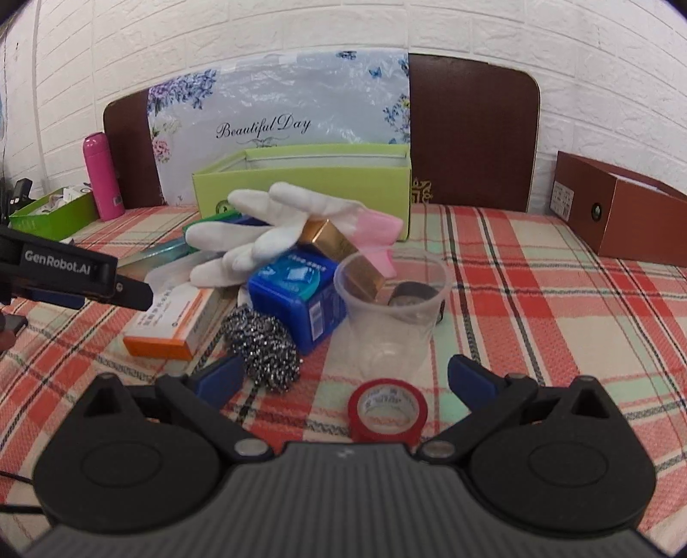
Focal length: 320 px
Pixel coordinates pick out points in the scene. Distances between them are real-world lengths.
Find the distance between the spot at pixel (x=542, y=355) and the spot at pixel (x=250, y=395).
22.3 centimeters

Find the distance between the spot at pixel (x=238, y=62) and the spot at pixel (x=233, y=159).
18.1 centimeters

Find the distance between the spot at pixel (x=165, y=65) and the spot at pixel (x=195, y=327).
54.6 centimeters

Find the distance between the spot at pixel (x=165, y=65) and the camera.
44.5 centimeters

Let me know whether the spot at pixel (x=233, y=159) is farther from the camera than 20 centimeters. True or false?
true

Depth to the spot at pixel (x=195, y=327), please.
23.5 centimeters

